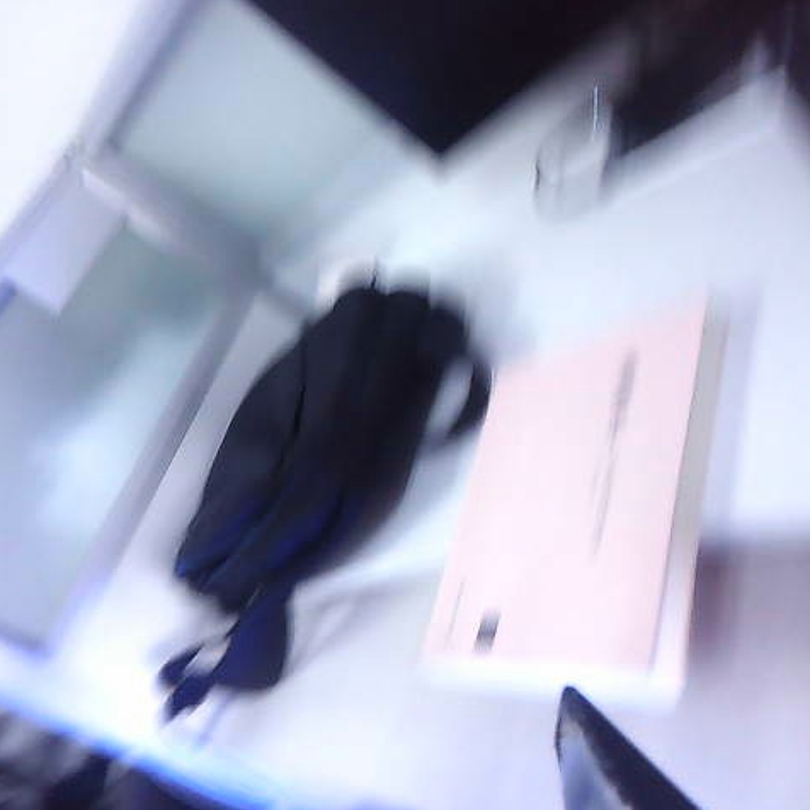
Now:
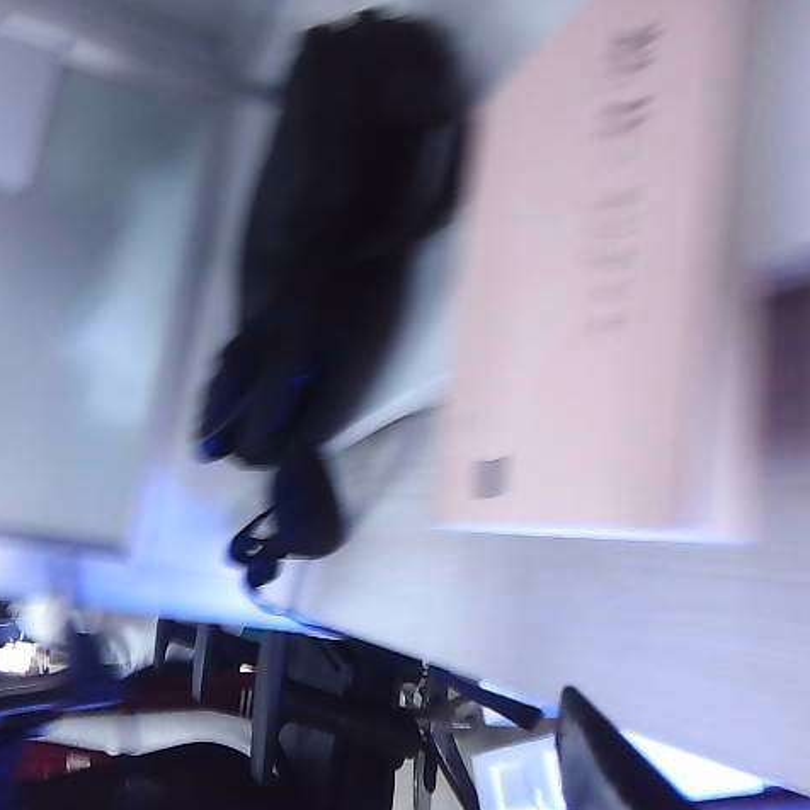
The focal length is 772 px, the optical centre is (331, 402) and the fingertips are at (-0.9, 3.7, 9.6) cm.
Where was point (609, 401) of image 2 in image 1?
[588, 590]
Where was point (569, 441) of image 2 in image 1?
[553, 610]
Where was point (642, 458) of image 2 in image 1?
[615, 628]
